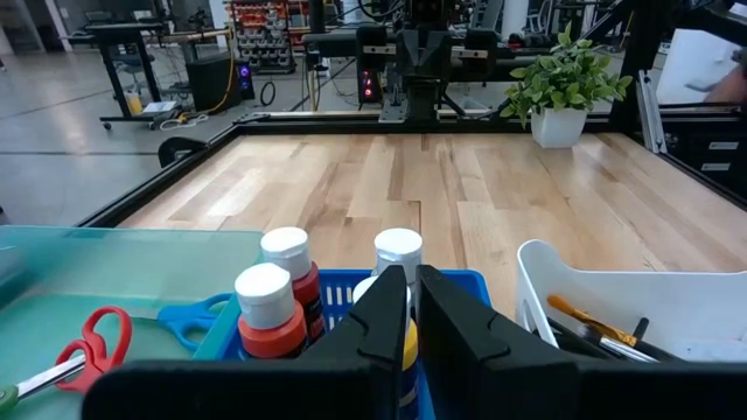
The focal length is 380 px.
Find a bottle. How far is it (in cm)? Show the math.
Pixel: (271, 320)
Edges: (241, 313), (301, 308)
Size in the image = √((301 − 241)² + (313 − 308)²) = 60 px
True size ≈ 3.0 cm
Distance from the camera = focal length × true size ÷ size in the image = 380 × 3.0 ÷ 60 = 19.0 cm
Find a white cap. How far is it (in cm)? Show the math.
Pixel: (263, 281)
Edges: (258, 265), (273, 326)
Size in the image = √((273 − 258)² + (326 − 265)²) = 63 px
True size ≈ 3.2 cm
Distance from the camera = focal length × true size ÷ size in the image = 380 × 3.2 ÷ 63 = 19.3 cm
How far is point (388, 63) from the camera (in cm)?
55.9
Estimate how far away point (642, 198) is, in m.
0.457
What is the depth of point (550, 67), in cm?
56.1
